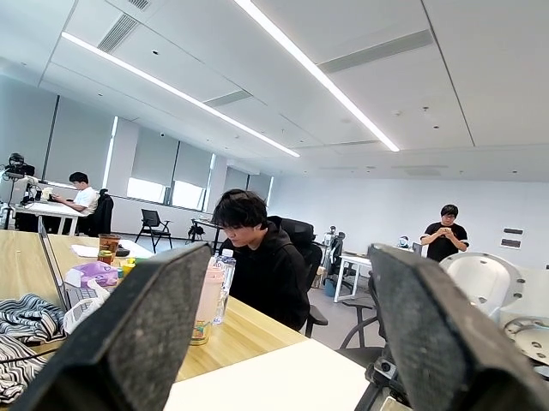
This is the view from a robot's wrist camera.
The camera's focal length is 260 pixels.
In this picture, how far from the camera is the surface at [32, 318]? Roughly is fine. 46 cm
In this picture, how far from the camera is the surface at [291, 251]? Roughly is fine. 100 cm
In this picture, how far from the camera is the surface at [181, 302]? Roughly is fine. 8 cm
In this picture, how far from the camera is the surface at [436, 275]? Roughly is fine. 7 cm
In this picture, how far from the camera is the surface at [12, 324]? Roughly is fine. 43 cm
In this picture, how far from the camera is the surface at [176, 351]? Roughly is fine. 8 cm
